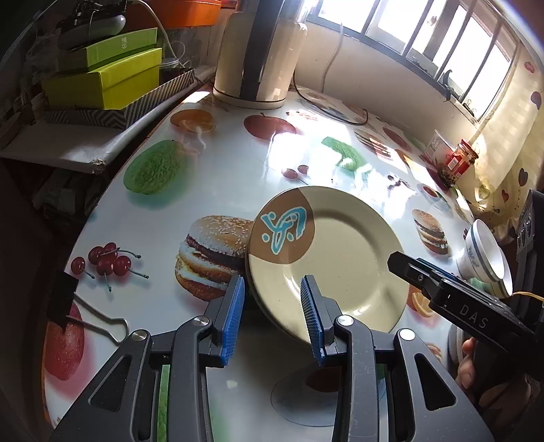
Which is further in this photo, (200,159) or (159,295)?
(200,159)

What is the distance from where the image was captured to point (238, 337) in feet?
0.45

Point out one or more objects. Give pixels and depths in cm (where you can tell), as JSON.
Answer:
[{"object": "table", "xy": [238, 163], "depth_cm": 23.3}, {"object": "white bowl", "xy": [486, 258]}]

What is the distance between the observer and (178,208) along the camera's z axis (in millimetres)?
184

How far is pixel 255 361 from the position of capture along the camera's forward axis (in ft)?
0.43

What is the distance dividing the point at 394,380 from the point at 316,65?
0.66 m

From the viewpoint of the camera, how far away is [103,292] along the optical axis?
12.5 centimetres

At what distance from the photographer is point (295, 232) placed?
171 millimetres

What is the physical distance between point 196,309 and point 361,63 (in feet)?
2.20

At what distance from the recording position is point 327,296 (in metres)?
0.15

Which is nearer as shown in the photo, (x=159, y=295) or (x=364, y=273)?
(x=159, y=295)

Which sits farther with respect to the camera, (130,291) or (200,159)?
(200,159)

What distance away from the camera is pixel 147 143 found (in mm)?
221

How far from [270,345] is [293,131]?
0.966 ft

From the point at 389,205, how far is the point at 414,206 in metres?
0.07

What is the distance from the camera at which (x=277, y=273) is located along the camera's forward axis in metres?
0.14

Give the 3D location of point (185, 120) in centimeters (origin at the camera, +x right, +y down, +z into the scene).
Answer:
(-12.5, -16.0, 26.1)

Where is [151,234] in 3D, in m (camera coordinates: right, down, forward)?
(-0.106, 0.005, 0.164)
